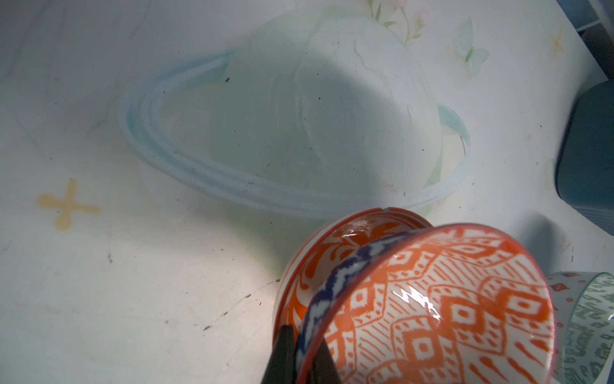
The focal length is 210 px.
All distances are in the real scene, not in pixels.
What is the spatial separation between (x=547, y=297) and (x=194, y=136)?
0.642ft

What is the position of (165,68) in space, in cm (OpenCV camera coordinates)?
(-7.5, -7.2, 12.0)

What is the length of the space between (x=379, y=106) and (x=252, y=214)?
0.419ft

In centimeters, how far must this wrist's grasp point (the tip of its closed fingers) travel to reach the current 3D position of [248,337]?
7.5

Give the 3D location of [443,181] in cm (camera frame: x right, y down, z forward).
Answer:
(13.6, -2.1, 20.4)

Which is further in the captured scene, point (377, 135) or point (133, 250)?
point (377, 135)

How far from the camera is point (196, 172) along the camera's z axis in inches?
5.11

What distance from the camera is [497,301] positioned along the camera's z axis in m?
0.11

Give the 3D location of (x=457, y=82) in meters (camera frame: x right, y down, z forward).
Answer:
(0.148, -0.108, 0.201)

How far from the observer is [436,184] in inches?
7.94

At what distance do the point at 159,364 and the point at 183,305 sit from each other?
1.42 inches

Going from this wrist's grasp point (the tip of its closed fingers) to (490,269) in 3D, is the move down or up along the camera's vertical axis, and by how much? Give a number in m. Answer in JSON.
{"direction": "up", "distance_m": 0.022}

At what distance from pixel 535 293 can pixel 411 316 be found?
0.06 m

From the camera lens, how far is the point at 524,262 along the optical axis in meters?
0.10

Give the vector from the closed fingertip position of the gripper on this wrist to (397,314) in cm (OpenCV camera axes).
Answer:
(5.6, 0.9, 2.9)

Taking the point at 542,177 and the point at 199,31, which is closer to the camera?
the point at 199,31

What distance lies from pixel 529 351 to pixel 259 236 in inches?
5.95

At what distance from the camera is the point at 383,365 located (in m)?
0.12

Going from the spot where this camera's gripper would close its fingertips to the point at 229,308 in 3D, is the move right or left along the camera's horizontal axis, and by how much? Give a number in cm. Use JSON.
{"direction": "left", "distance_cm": 4.8}

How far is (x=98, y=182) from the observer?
114mm

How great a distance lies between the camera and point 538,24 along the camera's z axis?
239 millimetres

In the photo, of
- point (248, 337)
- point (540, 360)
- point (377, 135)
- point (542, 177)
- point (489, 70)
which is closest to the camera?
point (540, 360)

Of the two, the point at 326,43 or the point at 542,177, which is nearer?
the point at 326,43

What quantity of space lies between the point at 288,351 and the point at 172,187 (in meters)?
0.10

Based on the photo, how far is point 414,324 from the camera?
0.12 meters

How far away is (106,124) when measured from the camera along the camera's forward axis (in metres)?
0.11

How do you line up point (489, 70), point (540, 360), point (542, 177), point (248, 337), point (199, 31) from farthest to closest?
point (542, 177)
point (489, 70)
point (248, 337)
point (199, 31)
point (540, 360)
